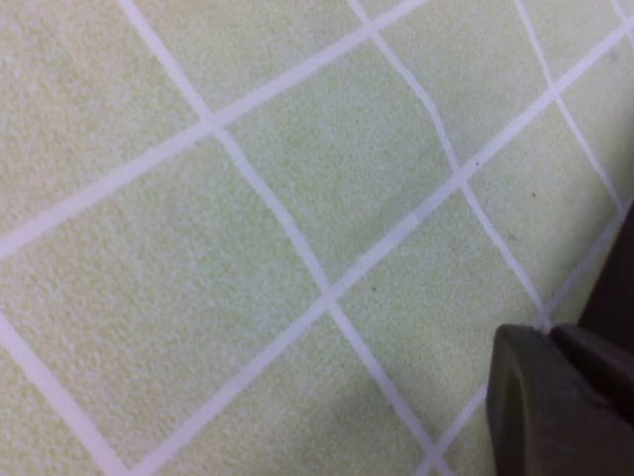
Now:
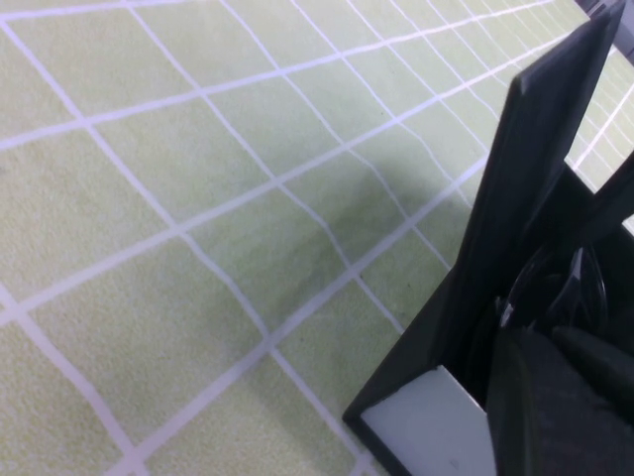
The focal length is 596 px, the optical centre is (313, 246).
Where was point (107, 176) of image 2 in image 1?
[107, 30]
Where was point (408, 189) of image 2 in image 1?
[561, 35]
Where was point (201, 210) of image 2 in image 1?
[251, 87]
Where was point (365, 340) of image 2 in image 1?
[460, 283]
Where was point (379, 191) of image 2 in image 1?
[520, 41]
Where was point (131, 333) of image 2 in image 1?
[132, 300]
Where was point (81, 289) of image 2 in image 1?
[60, 232]
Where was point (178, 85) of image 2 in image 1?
out of view
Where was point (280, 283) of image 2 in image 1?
[356, 203]
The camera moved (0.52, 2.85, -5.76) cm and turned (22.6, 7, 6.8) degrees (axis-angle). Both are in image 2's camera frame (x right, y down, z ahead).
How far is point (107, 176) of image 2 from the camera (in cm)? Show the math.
Match in image 1: (107, 30)
Lens distortion: small
Corrected for the turn = (107, 30) rotated by (-22.6, -7, -6.8) degrees = (24, 299)
Parallax in y = 299 − 176 = 123 px
Pixels from centre = 299 − 246 = 53 px
Depth = (focal length × move down − pixels from centre × move ahead) / parallax = (596 × 2.85 − 53 × (-5.76)) / 123 = (1698.6 − (-305.28)) / 123 = 2003.88 / 123 = 16.3 cm
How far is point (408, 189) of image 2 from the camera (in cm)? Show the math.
Match in image 1: (561, 35)
Lens distortion: small
Corrected for the turn = (561, 35) rotated by (-22.6, -7, -6.8) degrees = (456, 261)
Parallax in y = 261 − 189 = 72 px
Pixels from centre = 261 − 246 = 15 px
Depth = (focal length × move down − pixels from centre × move ahead) / parallax = (596 × 2.85 − 15 × (-5.76)) / 72 = (1698.6 − (-86.4)) / 72 = 1785 / 72 = 24.8 cm
